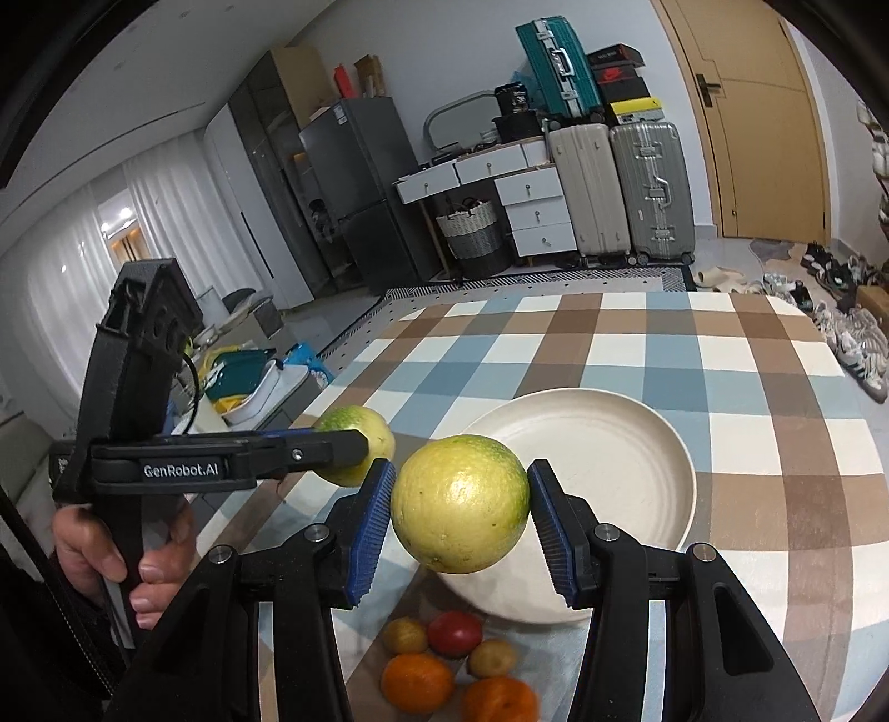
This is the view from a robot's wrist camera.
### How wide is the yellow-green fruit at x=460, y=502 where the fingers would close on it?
about 4.5 centimetres

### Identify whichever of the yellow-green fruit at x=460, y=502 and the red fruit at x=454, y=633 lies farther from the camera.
the red fruit

